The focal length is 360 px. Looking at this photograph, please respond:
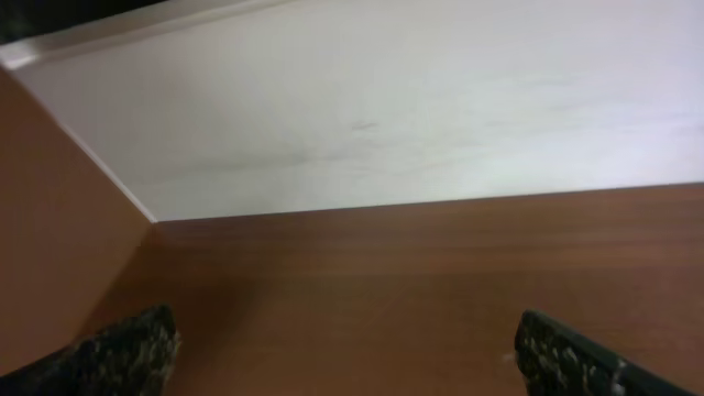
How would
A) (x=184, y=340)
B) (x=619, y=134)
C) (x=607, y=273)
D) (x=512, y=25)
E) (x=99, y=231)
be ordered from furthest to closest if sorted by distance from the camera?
1. (x=99, y=231)
2. (x=184, y=340)
3. (x=619, y=134)
4. (x=607, y=273)
5. (x=512, y=25)

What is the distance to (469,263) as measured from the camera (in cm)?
52.8

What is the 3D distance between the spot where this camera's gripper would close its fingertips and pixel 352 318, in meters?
0.437

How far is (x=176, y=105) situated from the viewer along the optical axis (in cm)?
57.7

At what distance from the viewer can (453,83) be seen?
1.590 feet

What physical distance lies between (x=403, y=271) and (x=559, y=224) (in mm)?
247

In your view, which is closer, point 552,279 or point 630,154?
point 552,279

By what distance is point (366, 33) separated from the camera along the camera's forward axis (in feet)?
1.498

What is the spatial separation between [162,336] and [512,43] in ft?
1.584

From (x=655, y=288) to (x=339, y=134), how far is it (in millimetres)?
469

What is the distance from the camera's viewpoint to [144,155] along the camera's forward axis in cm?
66.9

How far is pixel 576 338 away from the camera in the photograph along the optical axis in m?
0.076

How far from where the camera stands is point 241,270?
63.3 centimetres

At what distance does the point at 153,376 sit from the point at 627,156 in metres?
0.637

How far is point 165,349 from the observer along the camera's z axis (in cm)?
9.0

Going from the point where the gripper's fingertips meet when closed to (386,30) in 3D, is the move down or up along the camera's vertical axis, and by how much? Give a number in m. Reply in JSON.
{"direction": "up", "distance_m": 0.247}

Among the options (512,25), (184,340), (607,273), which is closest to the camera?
(512,25)

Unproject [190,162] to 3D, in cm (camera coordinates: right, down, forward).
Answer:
(-30.1, -6.8, 66.3)

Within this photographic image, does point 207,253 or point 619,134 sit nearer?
point 619,134

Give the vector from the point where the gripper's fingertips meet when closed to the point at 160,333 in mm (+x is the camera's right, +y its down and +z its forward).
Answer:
(-46, -1, -9)

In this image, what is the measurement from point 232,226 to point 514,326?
0.541 m

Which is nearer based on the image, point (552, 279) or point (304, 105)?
point (552, 279)

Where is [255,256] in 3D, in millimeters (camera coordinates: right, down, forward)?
(-176, 106, 649)

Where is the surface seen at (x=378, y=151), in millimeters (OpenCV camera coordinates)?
(43, -77, 581)

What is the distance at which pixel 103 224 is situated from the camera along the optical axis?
27.25 inches

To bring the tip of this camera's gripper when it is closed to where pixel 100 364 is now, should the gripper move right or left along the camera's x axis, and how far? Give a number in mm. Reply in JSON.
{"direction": "left", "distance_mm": 46}

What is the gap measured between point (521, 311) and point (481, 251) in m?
0.107
